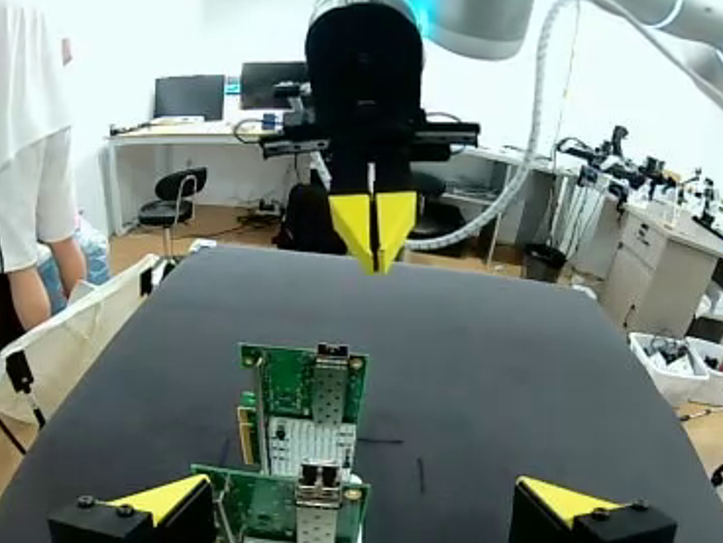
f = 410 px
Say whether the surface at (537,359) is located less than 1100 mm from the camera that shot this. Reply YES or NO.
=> YES
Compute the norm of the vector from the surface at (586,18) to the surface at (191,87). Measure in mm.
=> 2916 mm
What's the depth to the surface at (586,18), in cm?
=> 227.0 cm
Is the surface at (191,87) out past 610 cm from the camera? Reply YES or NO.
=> NO
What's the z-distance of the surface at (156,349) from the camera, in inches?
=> 16.3 in
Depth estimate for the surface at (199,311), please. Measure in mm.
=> 490 mm
